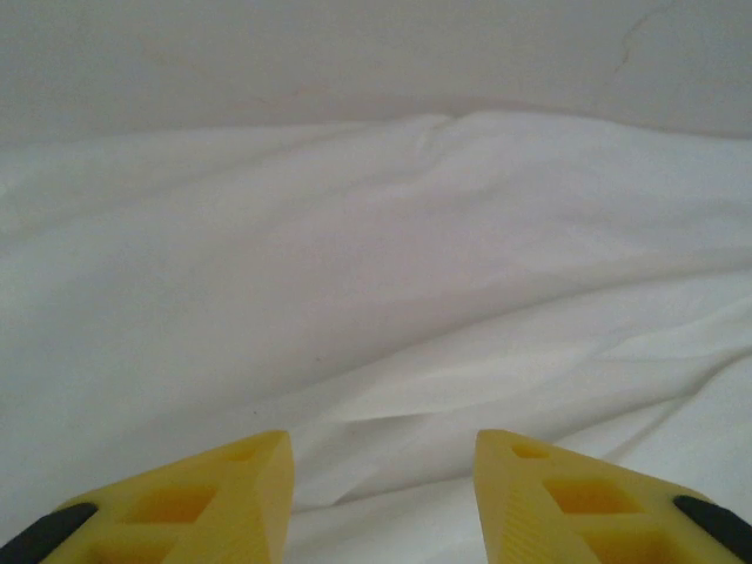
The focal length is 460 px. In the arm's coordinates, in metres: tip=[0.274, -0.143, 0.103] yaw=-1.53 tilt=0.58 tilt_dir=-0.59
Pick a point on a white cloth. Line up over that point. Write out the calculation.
White cloth: at (380, 290)
Where the gripper would land: (302, 376)
Gap right in the image ≈ 0.031 m
Gap up in the image ≈ 0.032 m
Image right, in the arm's axes = (cos(yaw), sin(yaw)) = (cos(-1.53), sin(-1.53)) = (0.041, -0.999)
Image up, in the arm's axes = (-sin(yaw), cos(yaw)) = (0.999, 0.041)
Move = gap right × image right + gap up × image up = 0.031 × (0.041, -0.999) + 0.032 × (0.999, 0.041) = (0.033, -0.030) m
New position = tip + move = (0.274, -0.143) + (0.033, -0.030) = (0.307, -0.173) m
Length of the move = √(0.033² + (-0.030)²) = 0.045 m
Lined up to begin with (within 0.02 m)? 0.045 ≥ 0.02, so no
